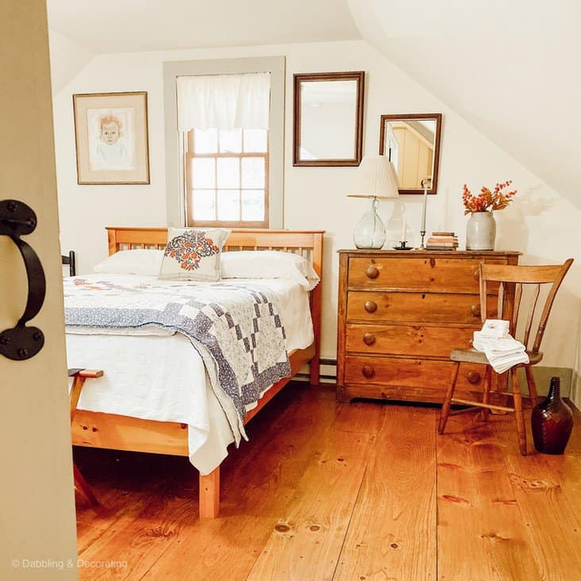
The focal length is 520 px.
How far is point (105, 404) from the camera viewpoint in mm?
1854

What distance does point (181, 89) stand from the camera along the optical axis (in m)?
3.63

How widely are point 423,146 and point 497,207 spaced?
0.66 meters

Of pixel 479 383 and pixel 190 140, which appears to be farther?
pixel 190 140

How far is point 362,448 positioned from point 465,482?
20.3 inches

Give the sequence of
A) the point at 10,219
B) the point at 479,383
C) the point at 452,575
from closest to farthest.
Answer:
the point at 10,219 → the point at 452,575 → the point at 479,383

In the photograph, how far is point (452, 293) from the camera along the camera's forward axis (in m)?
3.01

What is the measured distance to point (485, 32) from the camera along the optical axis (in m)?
1.87

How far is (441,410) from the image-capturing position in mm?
2914

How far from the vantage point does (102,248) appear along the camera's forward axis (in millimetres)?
3908

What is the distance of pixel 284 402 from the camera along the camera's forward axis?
10.7 feet

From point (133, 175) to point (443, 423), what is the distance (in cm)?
270

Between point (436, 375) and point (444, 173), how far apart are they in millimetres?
1311

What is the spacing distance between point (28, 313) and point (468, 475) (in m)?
2.11

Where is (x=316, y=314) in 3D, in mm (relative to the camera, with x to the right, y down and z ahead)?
(178, 167, 3578)

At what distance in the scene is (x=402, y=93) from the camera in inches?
133

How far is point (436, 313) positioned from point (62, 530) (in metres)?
2.64

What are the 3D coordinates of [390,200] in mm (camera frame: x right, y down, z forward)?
(671, -607, 3486)

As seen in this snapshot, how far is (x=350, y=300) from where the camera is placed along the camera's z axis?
3.14m

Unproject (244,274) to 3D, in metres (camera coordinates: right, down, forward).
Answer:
(-0.29, -0.10, 3.18)

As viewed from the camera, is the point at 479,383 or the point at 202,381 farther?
the point at 479,383

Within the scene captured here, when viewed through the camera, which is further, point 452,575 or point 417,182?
point 417,182

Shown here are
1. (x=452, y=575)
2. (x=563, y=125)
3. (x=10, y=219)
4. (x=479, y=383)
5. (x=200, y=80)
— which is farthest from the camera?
(x=200, y=80)
